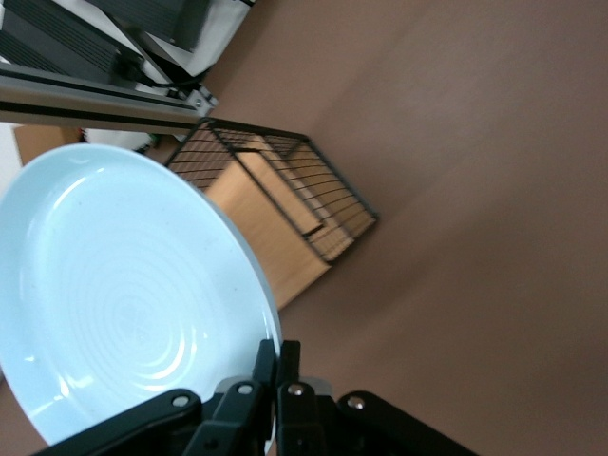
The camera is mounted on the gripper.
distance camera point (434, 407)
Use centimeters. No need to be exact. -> The depth is 53 centimeters.
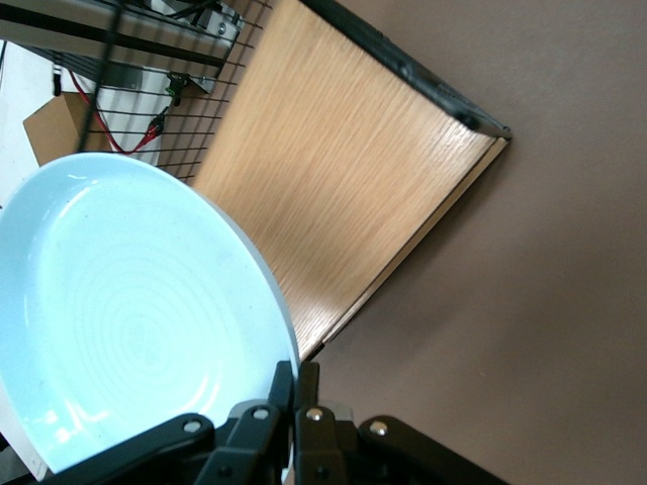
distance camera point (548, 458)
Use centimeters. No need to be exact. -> The depth is 38 centimeters.
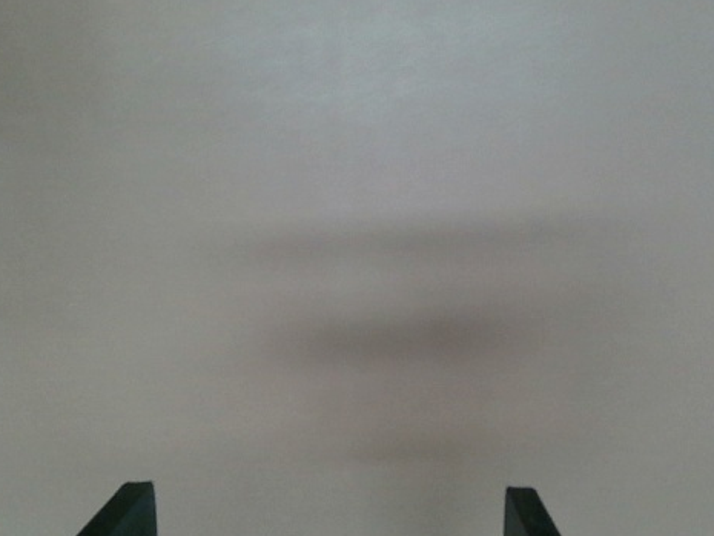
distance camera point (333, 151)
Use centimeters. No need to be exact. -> The depth is 53 centimeters.
